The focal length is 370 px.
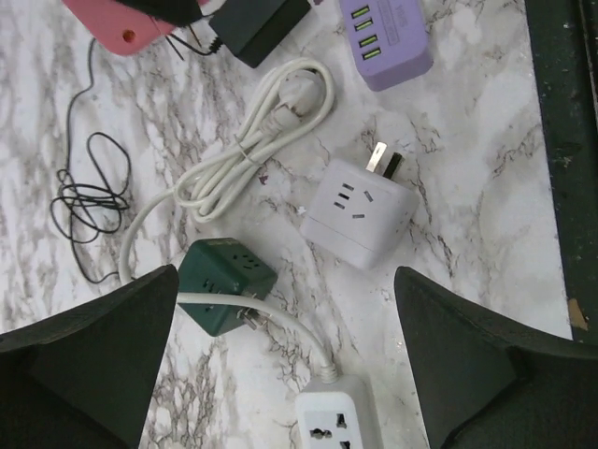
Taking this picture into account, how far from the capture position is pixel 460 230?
0.255m

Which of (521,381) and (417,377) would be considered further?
(417,377)

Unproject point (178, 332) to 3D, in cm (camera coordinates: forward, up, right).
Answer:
(36.5, -10.3, -12.3)

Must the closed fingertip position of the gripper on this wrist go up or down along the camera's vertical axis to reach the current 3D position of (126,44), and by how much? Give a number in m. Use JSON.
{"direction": "up", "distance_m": 0.105}

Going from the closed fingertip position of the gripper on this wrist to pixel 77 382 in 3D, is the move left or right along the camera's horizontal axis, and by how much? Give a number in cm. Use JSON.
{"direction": "left", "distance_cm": 4.5}

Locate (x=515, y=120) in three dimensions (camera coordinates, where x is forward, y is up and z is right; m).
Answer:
(0.240, 0.072, 0.141)

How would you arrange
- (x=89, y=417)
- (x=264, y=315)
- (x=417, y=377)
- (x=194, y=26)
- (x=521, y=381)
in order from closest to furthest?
(x=521, y=381), (x=89, y=417), (x=417, y=377), (x=264, y=315), (x=194, y=26)

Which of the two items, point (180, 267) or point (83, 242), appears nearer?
point (180, 267)

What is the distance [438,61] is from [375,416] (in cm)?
26.8

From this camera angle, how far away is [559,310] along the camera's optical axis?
231 millimetres

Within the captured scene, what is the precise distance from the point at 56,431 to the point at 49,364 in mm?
16

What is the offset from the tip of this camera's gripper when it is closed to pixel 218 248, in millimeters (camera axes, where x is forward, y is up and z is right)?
(140, 4, -59)

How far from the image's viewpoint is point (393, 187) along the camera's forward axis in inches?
8.59

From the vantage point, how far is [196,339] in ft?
1.164

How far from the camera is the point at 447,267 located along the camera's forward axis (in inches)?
10.19

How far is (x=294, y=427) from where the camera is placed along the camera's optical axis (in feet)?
1.022

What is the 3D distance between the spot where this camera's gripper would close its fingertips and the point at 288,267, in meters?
0.163

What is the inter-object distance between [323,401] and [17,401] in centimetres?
23.2

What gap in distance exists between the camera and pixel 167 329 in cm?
14.0

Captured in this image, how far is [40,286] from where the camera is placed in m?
0.462

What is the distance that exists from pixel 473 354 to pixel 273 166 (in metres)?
0.256

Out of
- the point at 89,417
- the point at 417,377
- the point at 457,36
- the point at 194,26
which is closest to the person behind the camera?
the point at 89,417

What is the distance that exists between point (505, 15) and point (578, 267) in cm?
17.1

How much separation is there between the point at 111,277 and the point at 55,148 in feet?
0.600

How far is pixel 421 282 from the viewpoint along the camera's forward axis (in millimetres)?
124

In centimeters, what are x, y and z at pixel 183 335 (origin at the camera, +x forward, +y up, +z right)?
(36.2, -10.5, -11.8)

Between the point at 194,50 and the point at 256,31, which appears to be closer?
the point at 256,31
